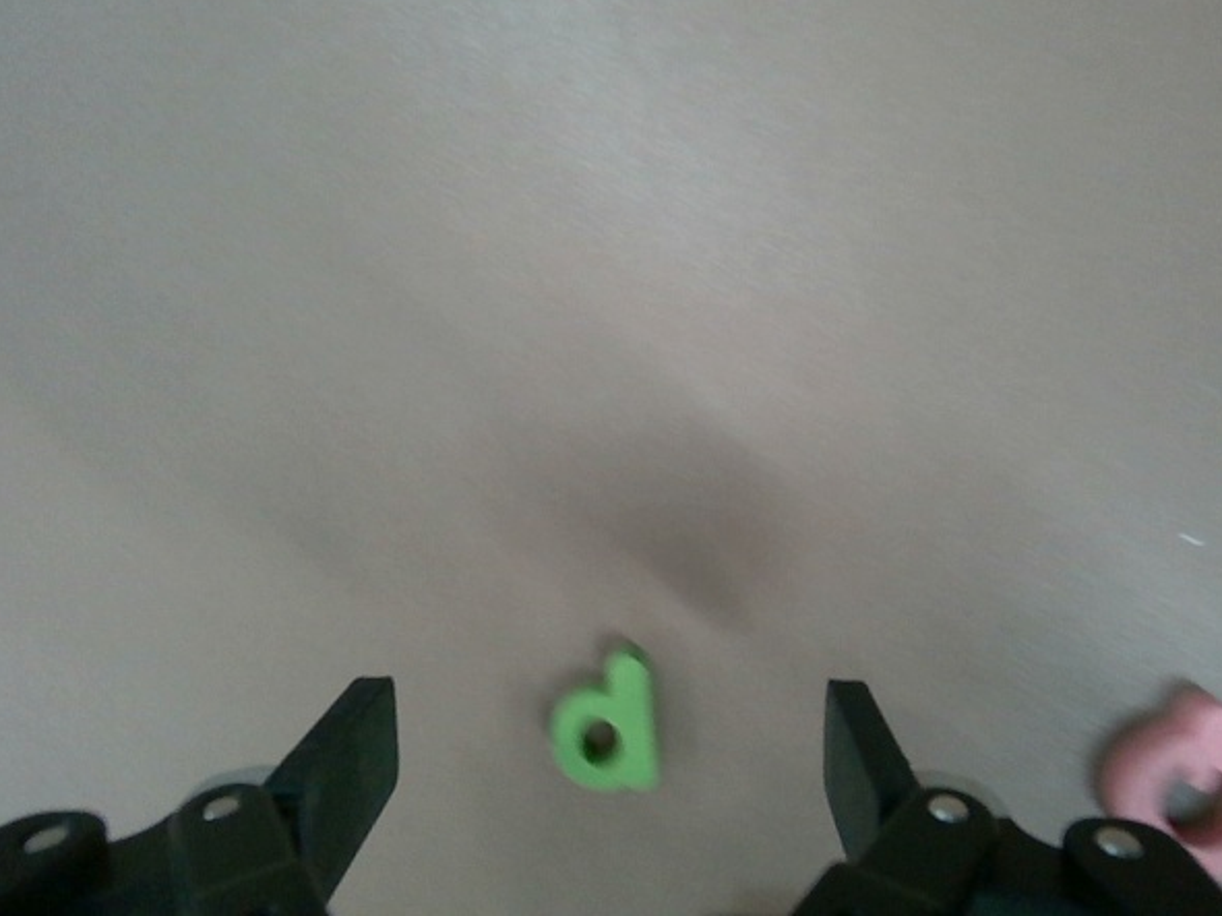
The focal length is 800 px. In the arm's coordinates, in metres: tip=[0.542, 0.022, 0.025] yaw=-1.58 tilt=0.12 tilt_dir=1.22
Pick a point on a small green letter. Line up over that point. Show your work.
Small green letter: at (604, 741)
Going straight down, the gripper lands at: (629, 686)
Error right in the picture ≈ -0.008 m
Error up in the picture ≈ -0.016 m
Picture right, in the arm's axes = (cos(yaw), sin(yaw)) = (cos(-1.58), sin(-1.58)) = (-0.009, -1.000)
Picture up, in the arm's axes = (-sin(yaw), cos(yaw)) = (1.000, -0.009)
Move = error right × picture right + error up × picture up = -0.008 × (-0.009, -1.000) + (-0.016) × (1.000, -0.009) = (-0.016, 0.008) m
Goal = tip + move = (0.542, 0.022) + (-0.016, 0.008) = (0.526, 0.030) m
Distance to move = √((-0.016)² + 0.008²) = 0.018 m
Lined up before the move (within 0.02 m)? 0.018 < 0.02, so yes
